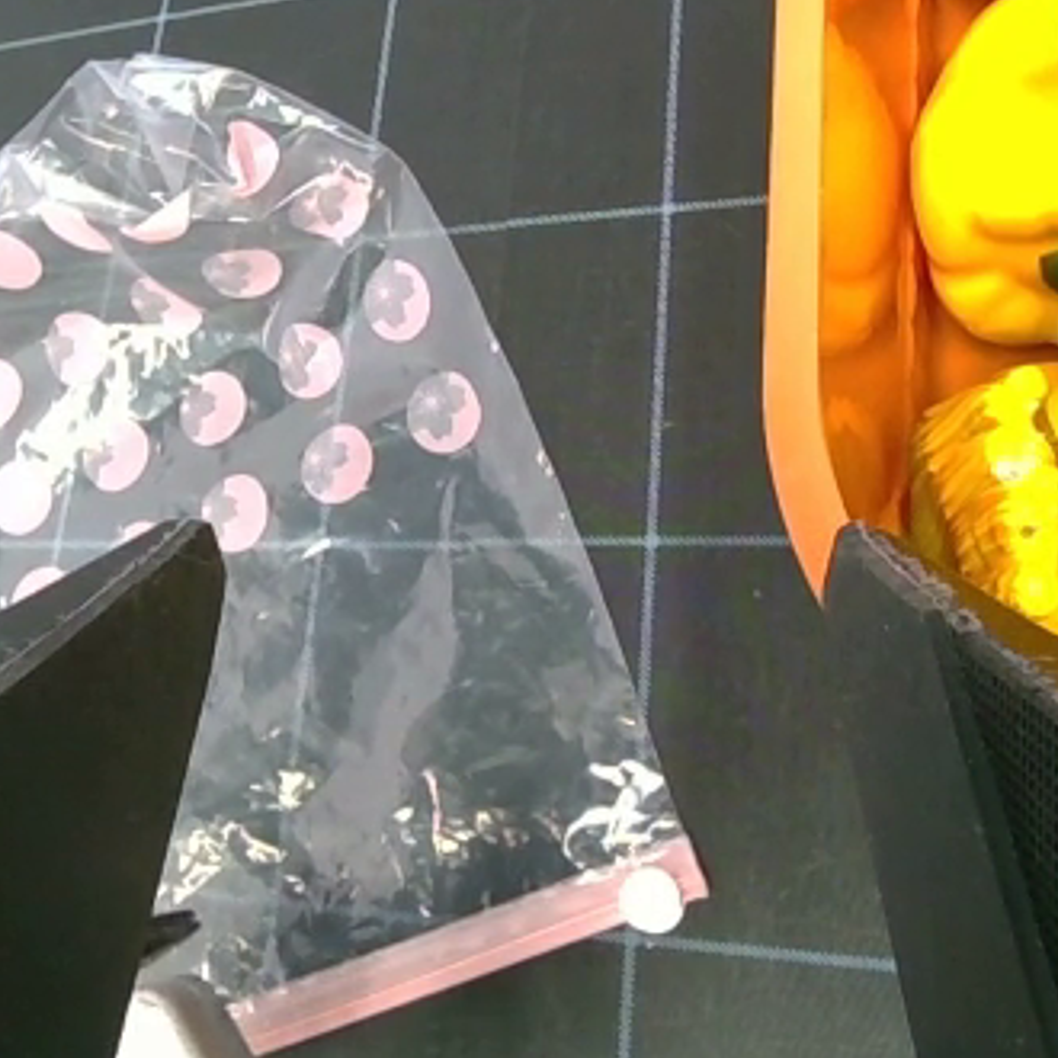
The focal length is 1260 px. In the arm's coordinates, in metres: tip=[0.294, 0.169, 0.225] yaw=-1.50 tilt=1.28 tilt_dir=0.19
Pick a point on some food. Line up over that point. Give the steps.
Food: pixel (1049, 129)
Where the gripper would land: (811, 761)
Offset right in the image ≈ 0.075 m
Offset up in the image ≈ 0.119 m
Image right, in the arm's axes = (cos(yaw), sin(yaw)) = (cos(-1.50), sin(-1.50)) = (0.071, -0.997)
Image up, in the arm's axes = (-sin(yaw), cos(yaw)) = (0.997, 0.071)
Move = offset right · image right + offset up · image up = 0.075 · (0.071, -0.997) + 0.119 · (0.997, 0.071) = (0.124, -0.066) m
New position = tip + move = (0.294, 0.169) + (0.124, -0.066) = (0.418, 0.103) m
Distance to move = √(0.124² + (-0.066)²) = 0.140 m
Already lined up (within 0.02 m)? 0.140 ≥ 0.02, so no
